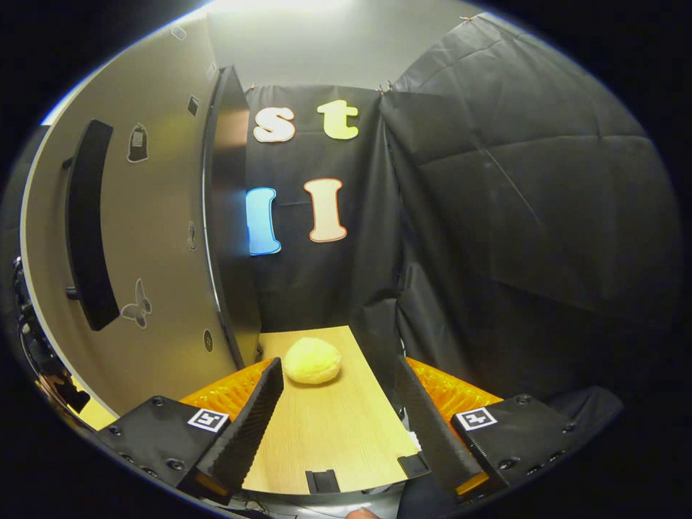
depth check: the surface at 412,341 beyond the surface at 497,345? yes
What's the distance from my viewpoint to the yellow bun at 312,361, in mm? 530 millimeters
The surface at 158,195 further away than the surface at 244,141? no
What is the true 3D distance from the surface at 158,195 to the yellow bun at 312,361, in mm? 528 millimeters
